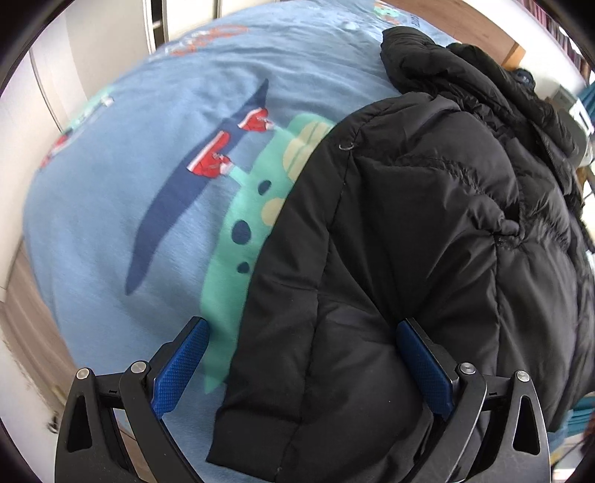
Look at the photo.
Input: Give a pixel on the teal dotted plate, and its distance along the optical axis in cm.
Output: I can't answer that: there isn't a teal dotted plate in the photo.
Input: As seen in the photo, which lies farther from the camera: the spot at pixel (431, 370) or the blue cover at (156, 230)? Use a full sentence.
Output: Of the spot at pixel (431, 370) and the blue cover at (156, 230), the camera is farther from the blue cover at (156, 230).
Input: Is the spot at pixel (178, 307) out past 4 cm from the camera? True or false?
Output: True.
